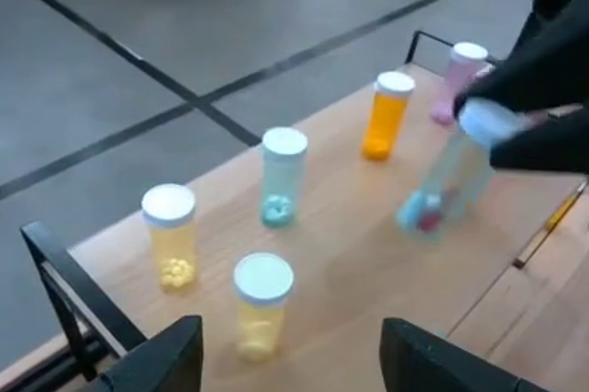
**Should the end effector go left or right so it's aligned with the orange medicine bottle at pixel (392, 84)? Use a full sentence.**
From the hand's current position, the orange medicine bottle at pixel (392, 84) is to the right.

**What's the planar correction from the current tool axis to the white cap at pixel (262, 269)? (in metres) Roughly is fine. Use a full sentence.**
It's 0.01 metres to the left and 0.02 metres down in the gripper's frame.

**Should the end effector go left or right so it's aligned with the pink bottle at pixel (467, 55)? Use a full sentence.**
From the hand's current position, the pink bottle at pixel (467, 55) is to the right.

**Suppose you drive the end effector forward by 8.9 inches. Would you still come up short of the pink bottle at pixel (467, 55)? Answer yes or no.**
Yes.

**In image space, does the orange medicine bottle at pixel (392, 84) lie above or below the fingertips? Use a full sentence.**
The orange medicine bottle at pixel (392, 84) appears above the fingertips in the picture.

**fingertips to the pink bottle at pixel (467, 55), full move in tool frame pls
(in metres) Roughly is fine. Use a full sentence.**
It's 0.15 metres to the right, 0.08 metres up and 0.31 metres forward in the gripper's frame.

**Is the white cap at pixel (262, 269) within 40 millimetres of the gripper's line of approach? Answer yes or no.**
Yes.

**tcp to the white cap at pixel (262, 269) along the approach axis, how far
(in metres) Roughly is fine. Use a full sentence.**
Along the tool axis, the white cap at pixel (262, 269) sits beyond the tool tip by 0.10 metres.

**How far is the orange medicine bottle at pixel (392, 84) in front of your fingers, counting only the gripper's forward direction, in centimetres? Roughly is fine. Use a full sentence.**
The gripper's remaining advance to be level with the orange medicine bottle at pixel (392, 84) is 26 centimetres.

